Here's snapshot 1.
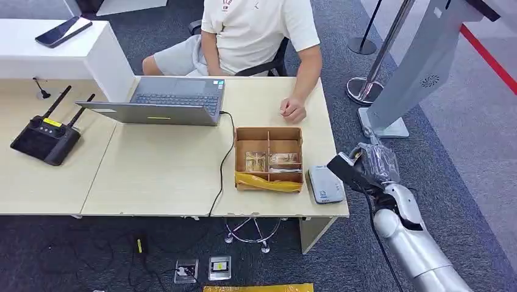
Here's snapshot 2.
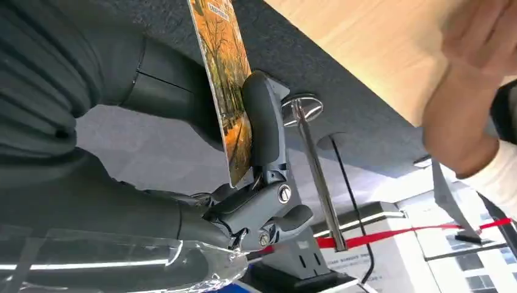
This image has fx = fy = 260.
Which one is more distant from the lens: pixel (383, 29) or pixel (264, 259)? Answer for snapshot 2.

That would be pixel (264, 259).

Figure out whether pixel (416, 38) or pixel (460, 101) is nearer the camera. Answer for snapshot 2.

That's pixel (416, 38).

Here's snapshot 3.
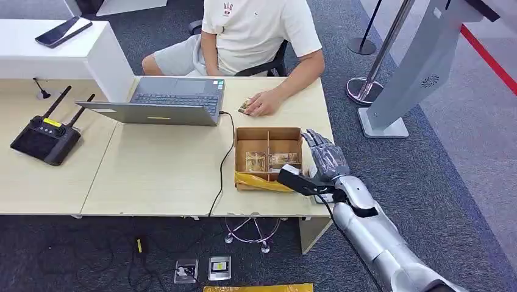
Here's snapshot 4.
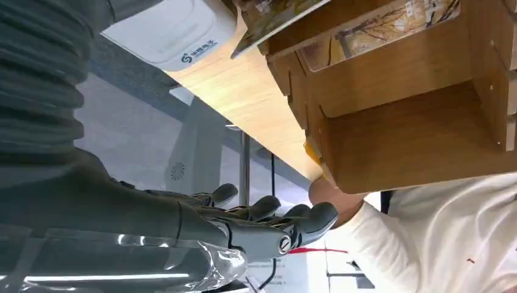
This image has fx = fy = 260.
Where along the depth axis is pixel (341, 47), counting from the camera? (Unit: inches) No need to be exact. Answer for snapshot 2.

12 inches, roughly.

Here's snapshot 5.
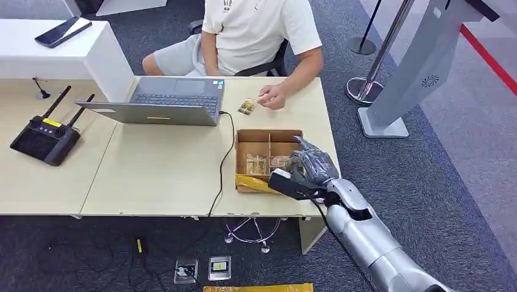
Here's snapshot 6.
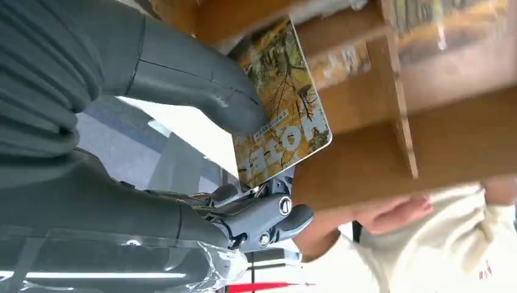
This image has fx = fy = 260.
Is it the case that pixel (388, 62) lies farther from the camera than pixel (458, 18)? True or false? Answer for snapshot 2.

true

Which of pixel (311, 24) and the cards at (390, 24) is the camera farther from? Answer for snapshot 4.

The cards at (390, 24) sits farther back.

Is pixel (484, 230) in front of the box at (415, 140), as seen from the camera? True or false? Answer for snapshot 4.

false

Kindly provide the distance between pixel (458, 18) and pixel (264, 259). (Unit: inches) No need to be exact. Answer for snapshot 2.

Looks like 39 inches.

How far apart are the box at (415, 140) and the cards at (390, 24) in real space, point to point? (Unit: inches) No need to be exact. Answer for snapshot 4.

That's roughly 3 inches.

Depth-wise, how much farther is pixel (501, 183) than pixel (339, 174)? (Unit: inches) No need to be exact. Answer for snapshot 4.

17 inches behind.

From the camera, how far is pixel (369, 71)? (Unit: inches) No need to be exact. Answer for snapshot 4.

I'd estimate 7 inches.

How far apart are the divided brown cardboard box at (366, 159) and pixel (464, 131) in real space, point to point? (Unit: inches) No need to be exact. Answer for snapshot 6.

Around 3 inches.

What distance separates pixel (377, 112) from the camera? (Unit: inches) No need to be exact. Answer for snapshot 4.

About 8 inches from the camera.

